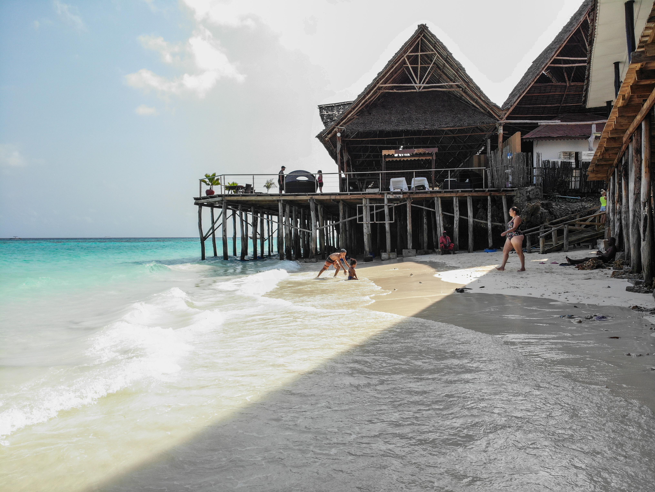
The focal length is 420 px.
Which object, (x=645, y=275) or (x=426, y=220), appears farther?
(x=426, y=220)

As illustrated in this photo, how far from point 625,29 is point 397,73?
30.2 ft

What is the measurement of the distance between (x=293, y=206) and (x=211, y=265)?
460cm

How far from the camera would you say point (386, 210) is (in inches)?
640

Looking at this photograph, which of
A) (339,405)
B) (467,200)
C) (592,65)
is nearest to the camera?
(339,405)

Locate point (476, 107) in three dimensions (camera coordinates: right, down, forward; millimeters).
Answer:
(6020, -5592, 16875)

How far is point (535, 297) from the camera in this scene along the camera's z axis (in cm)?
595

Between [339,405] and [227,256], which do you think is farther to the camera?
[227,256]

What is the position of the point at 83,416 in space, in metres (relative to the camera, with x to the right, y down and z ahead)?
(-1.58, 1.10, 2.71)

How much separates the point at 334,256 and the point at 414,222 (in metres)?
11.8

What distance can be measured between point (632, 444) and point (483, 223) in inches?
641

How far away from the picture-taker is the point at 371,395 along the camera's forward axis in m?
2.68

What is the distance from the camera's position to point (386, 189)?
1755cm

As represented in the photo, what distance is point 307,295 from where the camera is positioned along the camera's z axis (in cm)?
768

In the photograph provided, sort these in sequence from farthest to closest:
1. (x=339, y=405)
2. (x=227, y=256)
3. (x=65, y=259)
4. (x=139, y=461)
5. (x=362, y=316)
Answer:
(x=65, y=259) → (x=227, y=256) → (x=362, y=316) → (x=339, y=405) → (x=139, y=461)

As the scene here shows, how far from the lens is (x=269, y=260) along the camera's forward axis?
1986 cm

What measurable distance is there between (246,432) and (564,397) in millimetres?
1851

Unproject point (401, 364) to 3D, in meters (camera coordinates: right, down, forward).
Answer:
(0.58, 0.93, 3.27)

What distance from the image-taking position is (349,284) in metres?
9.20

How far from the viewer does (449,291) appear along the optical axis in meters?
6.97

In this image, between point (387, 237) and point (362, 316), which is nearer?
point (362, 316)

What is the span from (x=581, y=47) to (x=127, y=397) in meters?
19.1

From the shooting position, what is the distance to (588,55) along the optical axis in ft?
34.9
